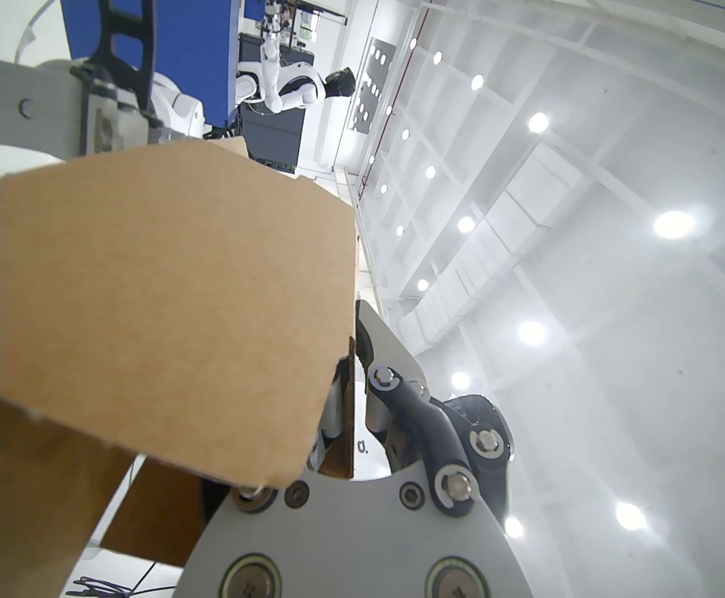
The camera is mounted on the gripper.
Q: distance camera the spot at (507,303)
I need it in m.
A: 4.343
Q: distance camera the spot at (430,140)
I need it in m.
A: 6.350
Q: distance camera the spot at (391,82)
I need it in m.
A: 7.355
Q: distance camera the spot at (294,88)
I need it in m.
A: 1.892
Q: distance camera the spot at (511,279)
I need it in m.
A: 4.320
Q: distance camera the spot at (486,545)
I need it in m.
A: 0.050
